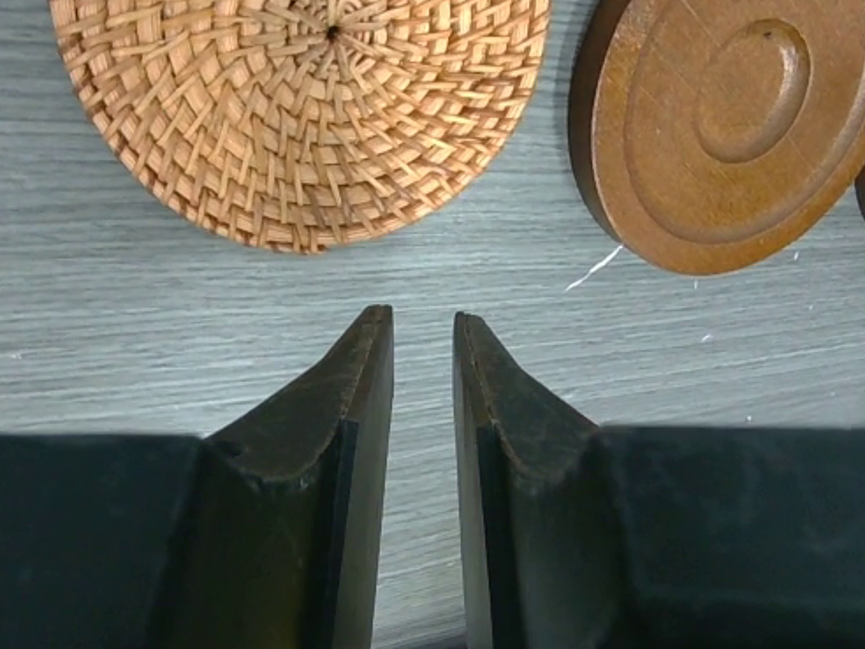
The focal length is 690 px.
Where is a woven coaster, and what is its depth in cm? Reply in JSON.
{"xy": [301, 7], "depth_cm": 14.3}
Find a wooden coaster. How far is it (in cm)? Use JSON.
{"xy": [742, 55], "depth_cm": 18.9}
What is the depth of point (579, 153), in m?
0.183
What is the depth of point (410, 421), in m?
0.207
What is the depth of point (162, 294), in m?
0.163
